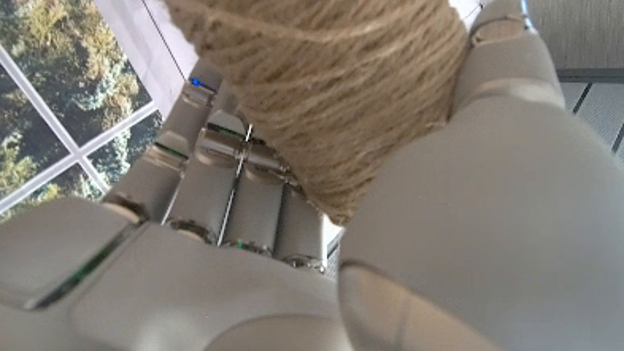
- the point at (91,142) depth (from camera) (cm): 45.3
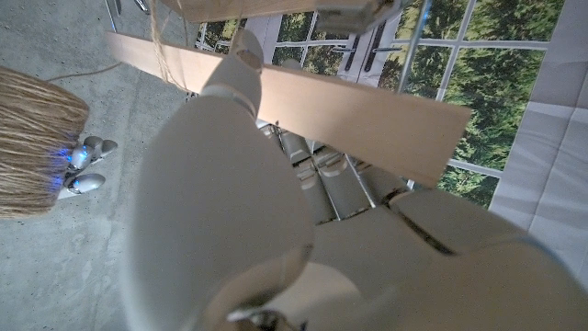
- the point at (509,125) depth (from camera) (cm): 33.7
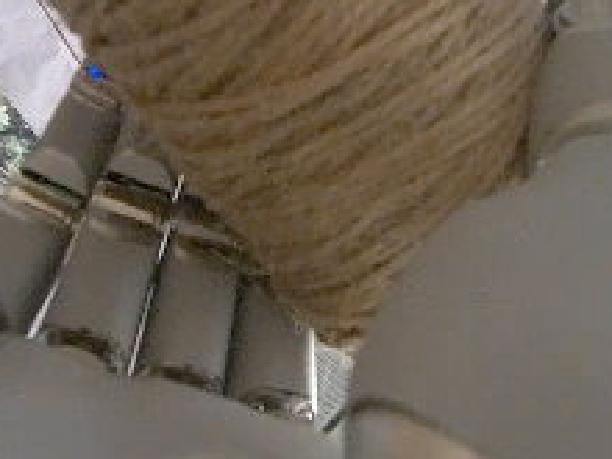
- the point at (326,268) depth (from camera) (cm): 9.4
